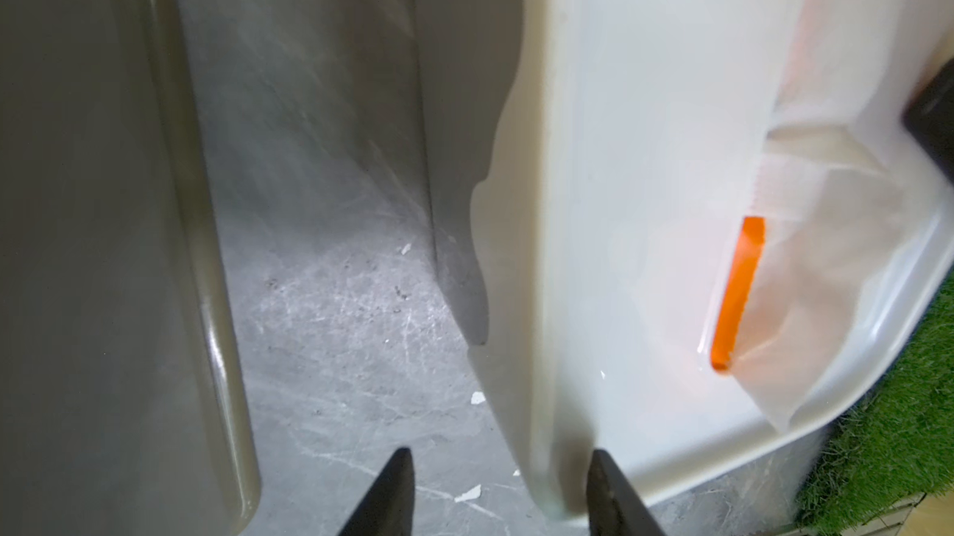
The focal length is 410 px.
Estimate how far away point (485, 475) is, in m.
0.207
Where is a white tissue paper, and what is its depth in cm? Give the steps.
Position in the image: (829, 205)
Opposite edges: (773, 425), (849, 133)
Apparent size = √((849 - 773)² + (425 - 133)²) = 302 px
Physical size ≈ 6.4 cm
Depth = focal length × physical size / apparent size = 410 × 6.4 / 302 = 8.7 cm
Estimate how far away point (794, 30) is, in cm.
6.9
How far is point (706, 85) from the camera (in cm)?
6.7
